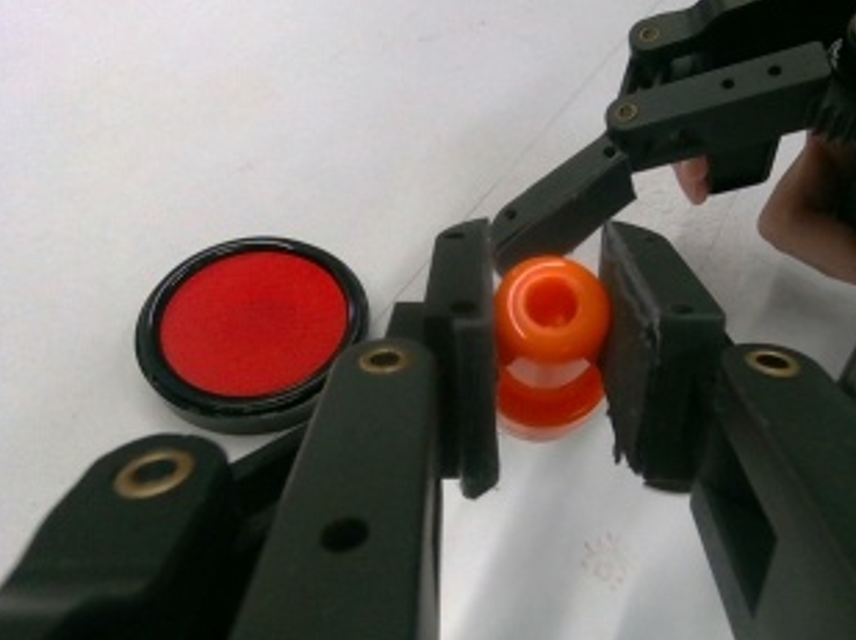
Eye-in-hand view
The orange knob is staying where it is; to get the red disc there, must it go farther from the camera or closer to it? closer
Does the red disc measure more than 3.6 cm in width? Yes.
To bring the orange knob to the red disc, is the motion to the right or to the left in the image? left
